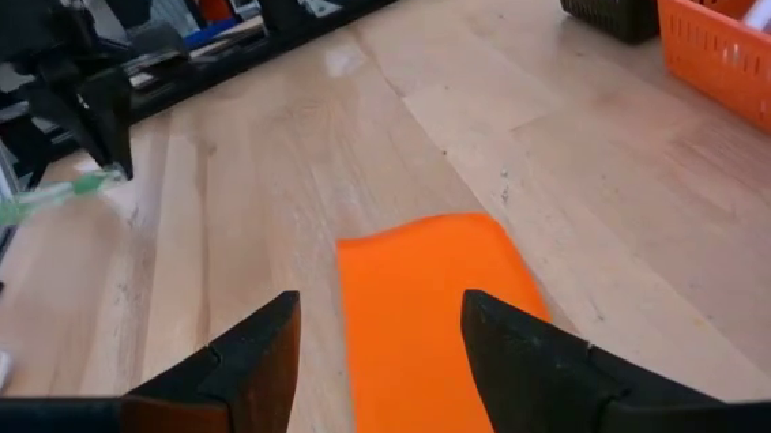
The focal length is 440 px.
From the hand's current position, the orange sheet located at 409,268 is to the right.
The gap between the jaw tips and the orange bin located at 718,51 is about 259mm.
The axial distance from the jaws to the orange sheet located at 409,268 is 133mm.
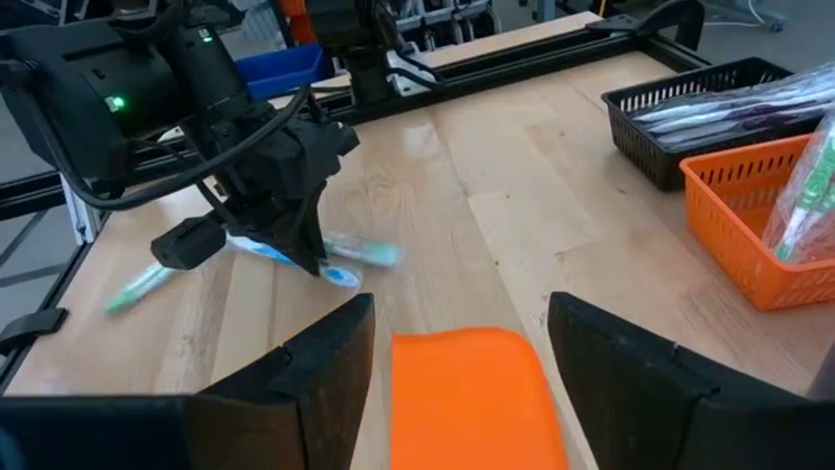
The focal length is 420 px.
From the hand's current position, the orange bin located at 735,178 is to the right.
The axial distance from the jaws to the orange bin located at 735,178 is 212mm.
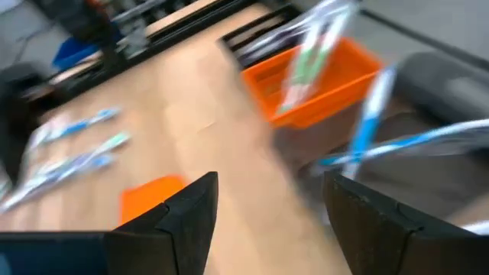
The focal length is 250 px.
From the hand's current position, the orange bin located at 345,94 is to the right.
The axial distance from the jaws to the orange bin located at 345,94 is 196mm.
